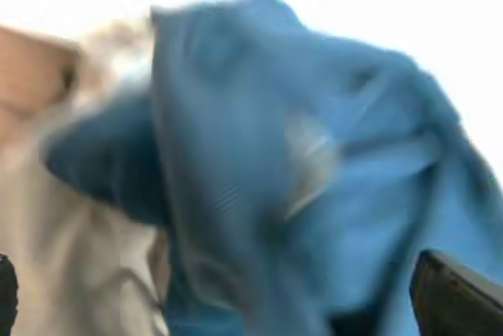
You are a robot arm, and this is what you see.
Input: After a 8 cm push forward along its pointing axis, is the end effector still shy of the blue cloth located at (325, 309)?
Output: no
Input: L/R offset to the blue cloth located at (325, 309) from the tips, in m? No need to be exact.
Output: 0.04 m right
